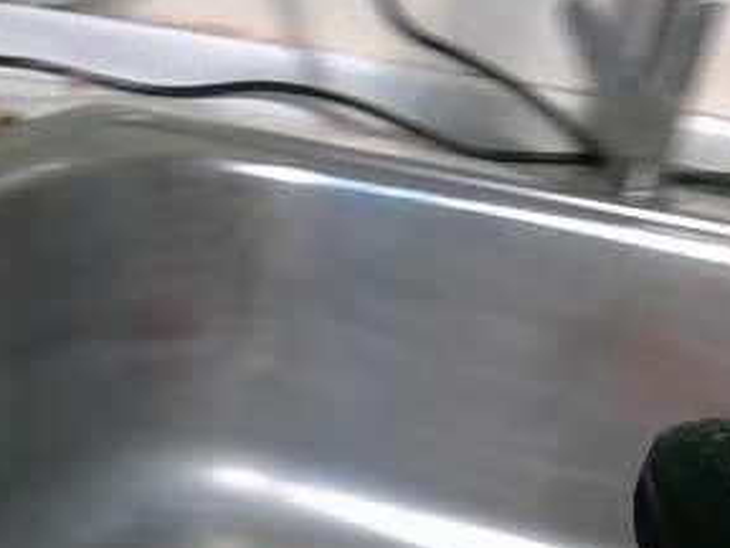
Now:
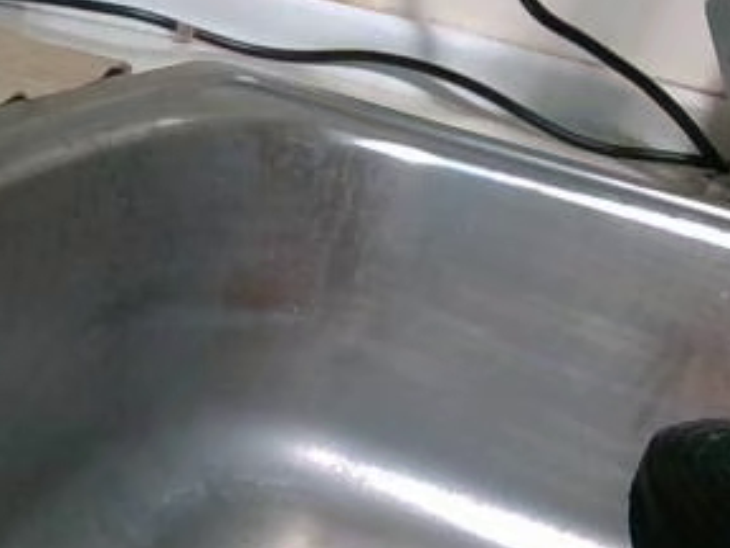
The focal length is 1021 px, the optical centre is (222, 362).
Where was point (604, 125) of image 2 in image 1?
[485, 132]
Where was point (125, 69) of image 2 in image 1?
[16, 117]
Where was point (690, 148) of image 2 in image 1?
[566, 147]
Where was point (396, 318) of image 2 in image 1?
[303, 336]
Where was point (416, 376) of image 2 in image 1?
[329, 391]
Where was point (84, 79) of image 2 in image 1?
out of view
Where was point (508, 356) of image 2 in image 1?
[414, 363]
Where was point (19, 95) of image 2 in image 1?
out of view
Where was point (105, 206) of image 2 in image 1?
out of view
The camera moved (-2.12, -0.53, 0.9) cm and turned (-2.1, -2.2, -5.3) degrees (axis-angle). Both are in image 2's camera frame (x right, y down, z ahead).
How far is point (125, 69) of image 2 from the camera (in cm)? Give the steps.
Match in image 1: (16, 117)
Lens distortion: small
With the camera's turn undone = (16, 117) rotated by (2.1, 2.2, 5.3) degrees = (80, 63)
Disparity in x = 80 - 125 = -45 px
Pixels from centre = 80 - 222 = -142 px
Depth = (focal length * move right - pixels from centre * move ahead) / disparity = (1021 * (-2.12) - (-142) * 0.9) / (-45) = (-2164.52 - (-127.8)) / (-45) = -2036.72 / (-45) = 45.3 cm
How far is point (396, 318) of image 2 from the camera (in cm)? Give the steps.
Match in image 1: (303, 336)
Lens distortion: small
With the camera's turn undone = (303, 336) rotated by (2.1, 2.2, 5.3) degrees = (346, 308)
Disparity in x = 346 - 396 = -50 px
Pixels from centre = 346 - 222 = 124 px
Depth = (focal length * move right - pixels from centre * move ahead) / disparity = (1021 * (-2.12) - 124 * 0.9) / (-50) = (-2164.52 - 111.6) / (-50) = -2276.12 / (-50) = 45.5 cm
